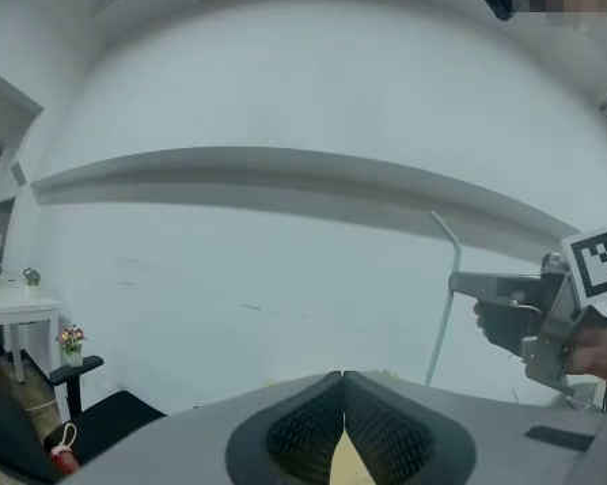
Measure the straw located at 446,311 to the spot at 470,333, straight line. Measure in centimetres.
14.9 cm
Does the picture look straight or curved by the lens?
Curved, like a wide-angle fisheye view
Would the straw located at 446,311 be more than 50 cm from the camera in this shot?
Yes
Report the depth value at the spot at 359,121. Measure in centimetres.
62.2 cm
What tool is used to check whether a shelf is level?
A spirit level
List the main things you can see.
Grippers, straw, marker tag, hand, chair, white table, potted plants, wall
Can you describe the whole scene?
A dark gripper with ridged fingers points toward a grey surface in front of a plain white wall. On the right, a hand-held gripper with a black-and-white marker holds a pale bendy straw. On the left are a black chair and a white table, with small potted plants nearby.
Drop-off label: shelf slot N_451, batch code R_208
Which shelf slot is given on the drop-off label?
The shelf slot is N_451.
